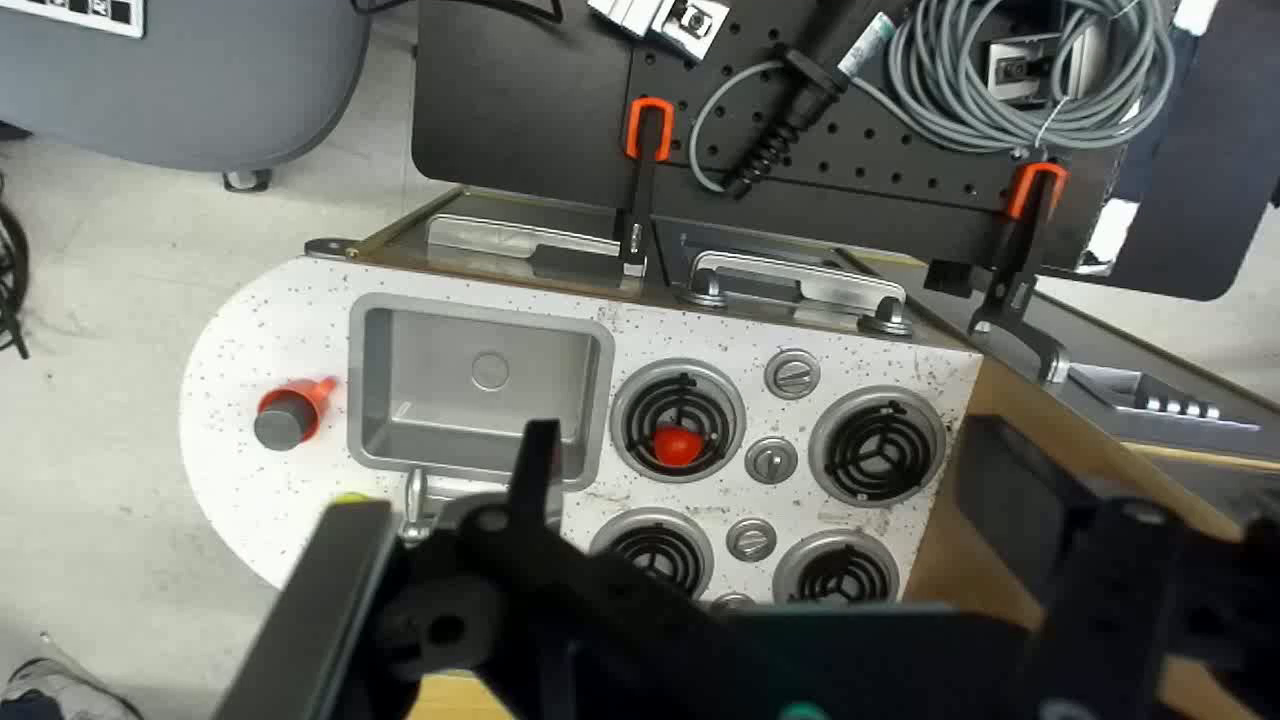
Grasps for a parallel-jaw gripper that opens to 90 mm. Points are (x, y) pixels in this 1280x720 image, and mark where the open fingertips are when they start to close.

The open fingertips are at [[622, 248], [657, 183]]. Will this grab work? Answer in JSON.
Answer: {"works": false, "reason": "finger_hits_object"}

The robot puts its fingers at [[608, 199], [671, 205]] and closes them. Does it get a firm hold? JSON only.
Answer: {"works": true}

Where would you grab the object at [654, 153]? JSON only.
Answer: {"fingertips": [[617, 175], [669, 180]]}

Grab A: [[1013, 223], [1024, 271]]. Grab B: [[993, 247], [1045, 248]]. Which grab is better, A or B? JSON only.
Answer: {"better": "B", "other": "too_narrow"}

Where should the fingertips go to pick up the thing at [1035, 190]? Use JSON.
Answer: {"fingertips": [[985, 233], [1054, 234]]}

